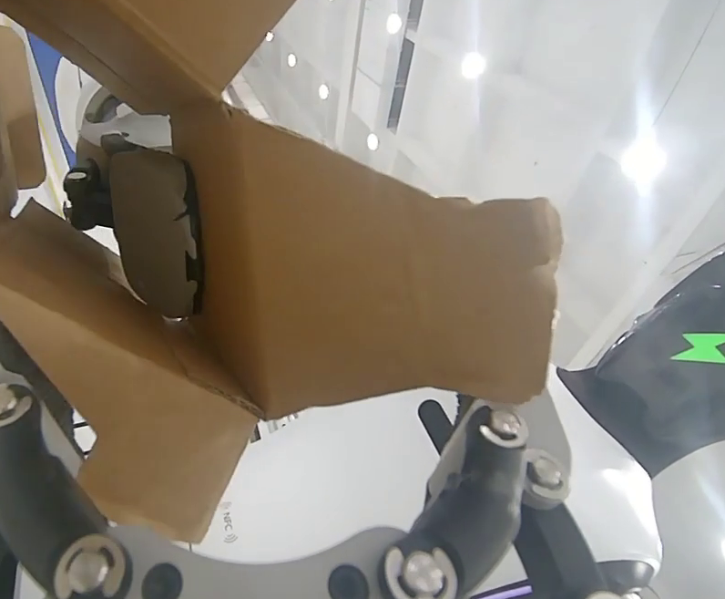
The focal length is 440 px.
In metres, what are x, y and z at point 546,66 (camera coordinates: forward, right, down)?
(4.025, 1.580, -2.016)

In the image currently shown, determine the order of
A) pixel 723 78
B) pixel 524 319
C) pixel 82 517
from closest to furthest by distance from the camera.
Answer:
pixel 82 517 → pixel 524 319 → pixel 723 78

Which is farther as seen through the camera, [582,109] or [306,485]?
[582,109]

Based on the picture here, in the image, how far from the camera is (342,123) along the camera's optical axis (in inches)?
244.15

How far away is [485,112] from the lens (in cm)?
458.1

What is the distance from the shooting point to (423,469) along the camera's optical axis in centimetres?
42.0

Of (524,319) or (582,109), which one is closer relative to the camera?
(524,319)

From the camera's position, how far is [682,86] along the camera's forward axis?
3539 mm

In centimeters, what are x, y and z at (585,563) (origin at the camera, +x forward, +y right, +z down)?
(7.4, 3.4, 4.0)

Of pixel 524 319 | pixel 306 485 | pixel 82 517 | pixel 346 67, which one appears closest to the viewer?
pixel 82 517

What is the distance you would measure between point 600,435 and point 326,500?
26.5cm

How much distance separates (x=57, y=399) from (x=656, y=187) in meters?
4.565

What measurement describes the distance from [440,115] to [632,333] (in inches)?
193.10

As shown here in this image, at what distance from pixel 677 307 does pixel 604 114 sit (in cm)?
395.1

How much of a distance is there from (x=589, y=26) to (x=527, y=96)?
0.688m

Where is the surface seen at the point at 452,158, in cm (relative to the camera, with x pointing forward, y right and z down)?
(508.0, 98.3, -156.7)

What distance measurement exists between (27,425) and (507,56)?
494.0 centimetres

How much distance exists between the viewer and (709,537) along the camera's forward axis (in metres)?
3.709

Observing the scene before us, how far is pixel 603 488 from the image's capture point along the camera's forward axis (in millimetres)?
423

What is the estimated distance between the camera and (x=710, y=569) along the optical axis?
12.191 feet

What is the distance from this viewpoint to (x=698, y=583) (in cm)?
377.5

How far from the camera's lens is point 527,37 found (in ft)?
13.259
